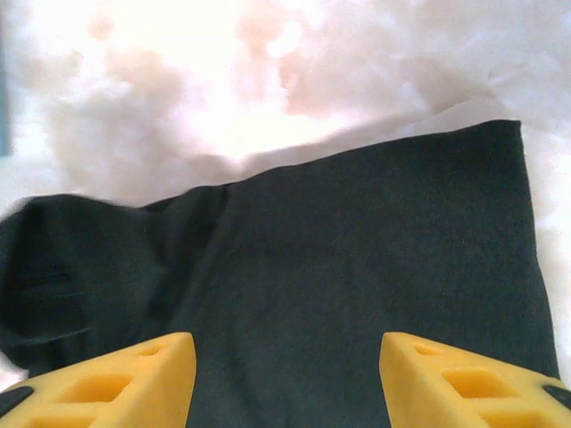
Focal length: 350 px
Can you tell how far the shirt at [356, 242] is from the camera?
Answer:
19.2 cm
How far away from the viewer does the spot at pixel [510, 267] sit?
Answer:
16.9 cm
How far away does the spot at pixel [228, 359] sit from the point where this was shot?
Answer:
19.6 cm
